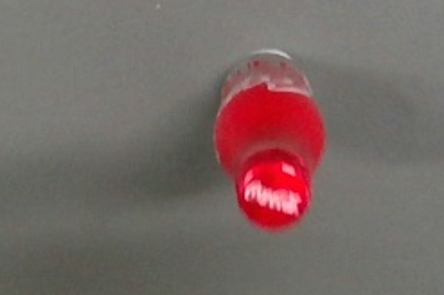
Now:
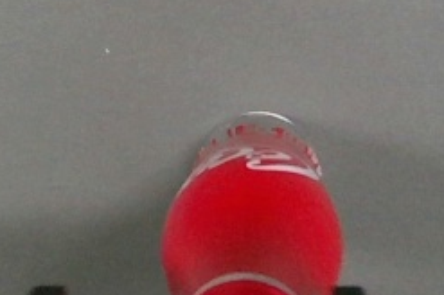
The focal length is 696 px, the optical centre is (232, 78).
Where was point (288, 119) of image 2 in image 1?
[289, 56]
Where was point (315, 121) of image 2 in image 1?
[306, 58]
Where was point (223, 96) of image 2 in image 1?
[240, 39]
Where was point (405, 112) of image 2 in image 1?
[370, 51]
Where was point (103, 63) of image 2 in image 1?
[153, 16]
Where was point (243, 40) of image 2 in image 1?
out of view
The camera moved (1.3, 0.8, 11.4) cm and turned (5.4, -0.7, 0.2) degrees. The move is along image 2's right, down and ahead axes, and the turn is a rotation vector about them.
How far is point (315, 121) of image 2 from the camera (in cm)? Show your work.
In image 1: (306, 58)
Lens distortion: small
Corrected for the turn = (306, 58) rotated by (-5.4, 0.7, -0.2) degrees = (315, 123)
Disparity in y = 123 − 121 = 2 px, too small to triangulate
Depth by eye ≈ 29.4 cm
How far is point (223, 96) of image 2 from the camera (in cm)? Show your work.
In image 1: (240, 39)
Lens distortion: small
Corrected for the turn = (240, 39) rotated by (-5.4, 0.7, -0.2) degrees = (248, 105)
Disparity in x = 248 − 223 = 25 px
Pixels from centre = 248 − 232 = 16 px
Depth = (focal length × move right − pixels from centre × move ahead) ÷ disparity = (696 × 1.3 − 16 × 11.4) ÷ 25 = (904.8 − 182.4) ÷ 25 = 722.4 ÷ 25 = 28.9 cm
